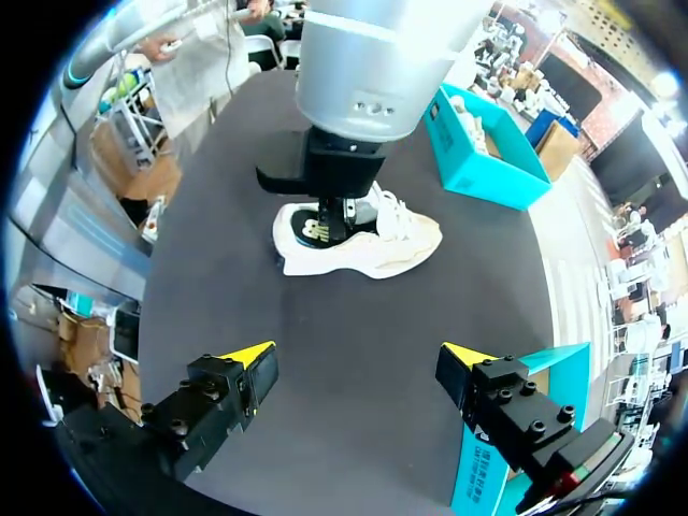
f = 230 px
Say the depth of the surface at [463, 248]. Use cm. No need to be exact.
45
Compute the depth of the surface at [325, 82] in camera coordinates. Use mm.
97
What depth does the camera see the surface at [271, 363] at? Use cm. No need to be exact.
10
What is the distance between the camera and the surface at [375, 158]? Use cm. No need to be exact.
17
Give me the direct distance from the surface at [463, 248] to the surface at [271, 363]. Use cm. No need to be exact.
45
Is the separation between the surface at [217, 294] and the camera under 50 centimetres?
yes
